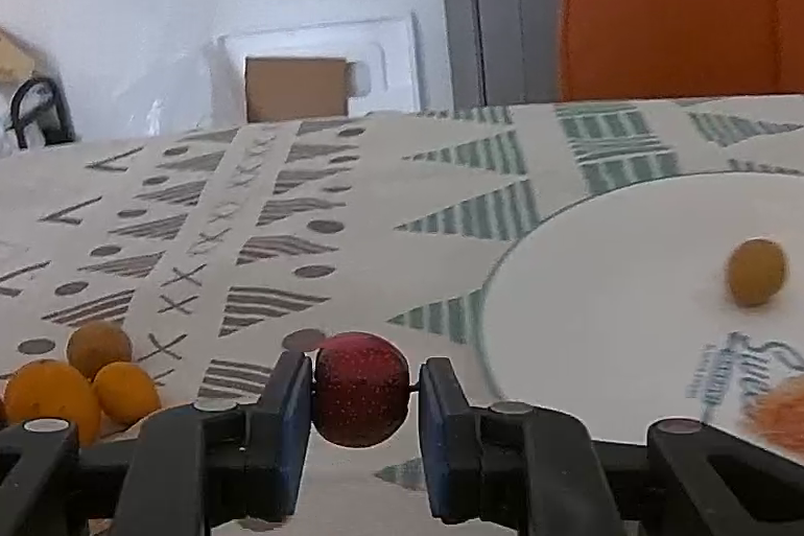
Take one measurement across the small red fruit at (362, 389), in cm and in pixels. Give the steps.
Actual size ≈ 2.0 cm
Edges: (360, 448), (365, 332)
Size in the image = √((365 - 360)² + (448 - 332)²) = 116 px
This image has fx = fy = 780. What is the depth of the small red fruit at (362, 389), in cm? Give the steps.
Depth = focal length × actual size / size in the image = 780 × 2.0 / 116 = 13.4 cm
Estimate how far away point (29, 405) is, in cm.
25.2
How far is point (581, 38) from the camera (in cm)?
68.3
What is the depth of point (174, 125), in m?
1.679
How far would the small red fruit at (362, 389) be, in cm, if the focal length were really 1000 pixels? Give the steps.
Depth = focal length × actual size / size in the image = 1000 × 2.0 / 116 = 17.2 cm
